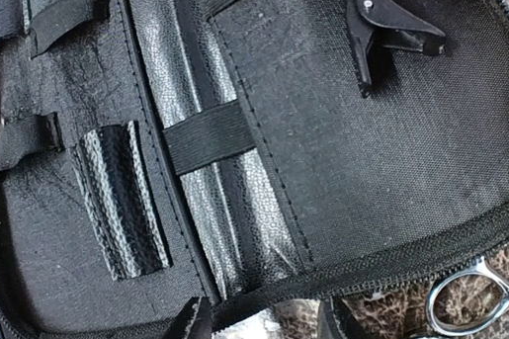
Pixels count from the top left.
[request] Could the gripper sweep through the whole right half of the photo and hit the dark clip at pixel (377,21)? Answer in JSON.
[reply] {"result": "yes"}
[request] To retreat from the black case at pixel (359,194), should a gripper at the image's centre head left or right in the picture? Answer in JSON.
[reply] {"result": "left"}
